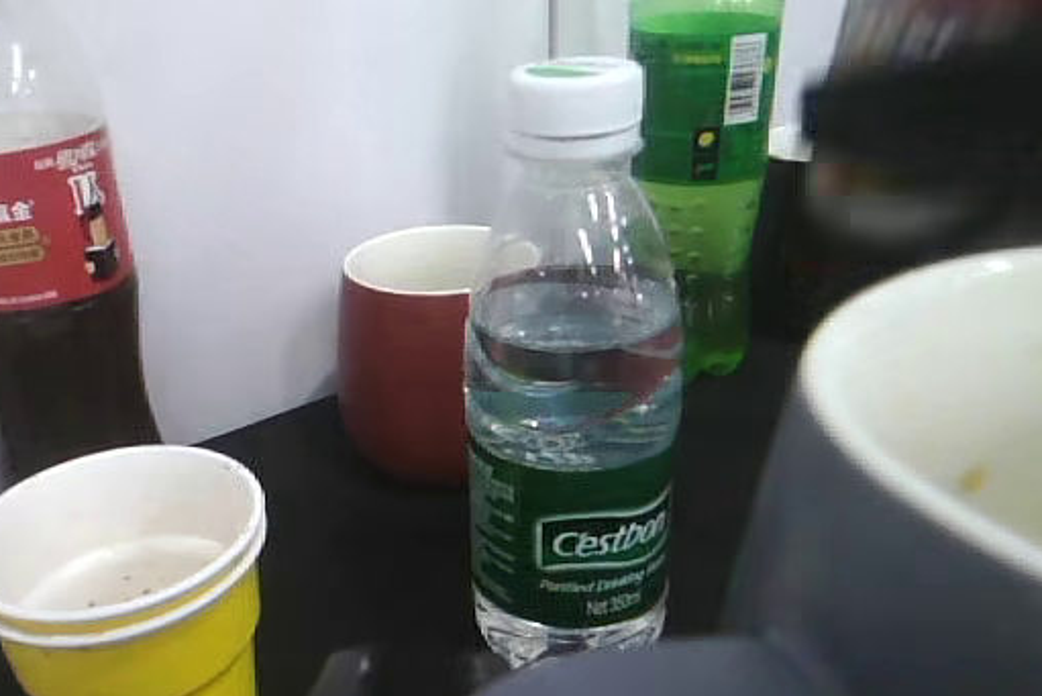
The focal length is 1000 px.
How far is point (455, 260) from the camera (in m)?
0.41
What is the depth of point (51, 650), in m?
0.21
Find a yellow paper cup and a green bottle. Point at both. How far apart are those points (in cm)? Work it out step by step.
Yellow paper cup: at (131, 635), depth ≈ 21.1 cm
Green bottle: at (718, 166), depth ≈ 40.9 cm
Difference across the image ≈ 24.3 cm
Depth difference = 40.9 − 21.1 = 19.8 cm
Straight-line distance = √(difference across the image² + depth difference²) = √(24.3² + 19.8²) = 31.3 cm
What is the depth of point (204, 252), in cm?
40.9
